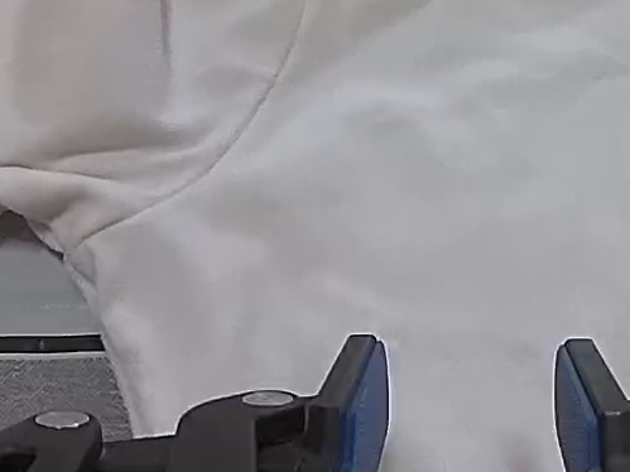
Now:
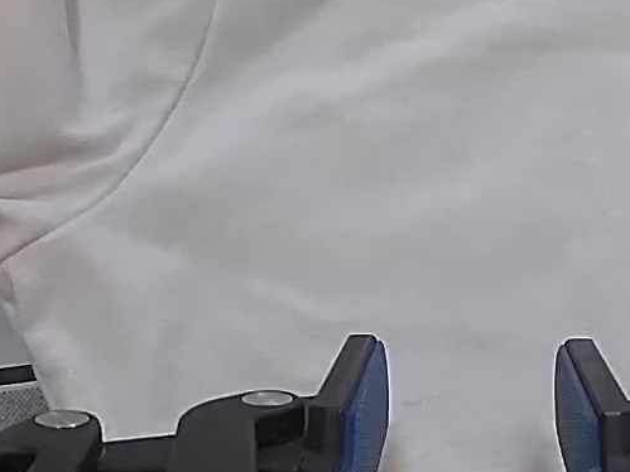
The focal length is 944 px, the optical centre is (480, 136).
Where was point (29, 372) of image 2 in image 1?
[101, 345]
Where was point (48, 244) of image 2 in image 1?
[131, 226]
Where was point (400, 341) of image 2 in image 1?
[457, 338]
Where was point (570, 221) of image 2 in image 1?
[625, 241]
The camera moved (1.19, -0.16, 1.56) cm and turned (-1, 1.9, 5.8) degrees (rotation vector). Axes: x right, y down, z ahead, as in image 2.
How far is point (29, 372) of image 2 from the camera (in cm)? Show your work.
Match in image 1: (101, 345)
Lens distortion: too large to triangulate
Depth by eye ≈ 23.2 cm
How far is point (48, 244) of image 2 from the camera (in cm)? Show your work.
Match in image 1: (131, 226)
Lens distortion: too large to triangulate
Depth by eye ≈ 25.0 cm
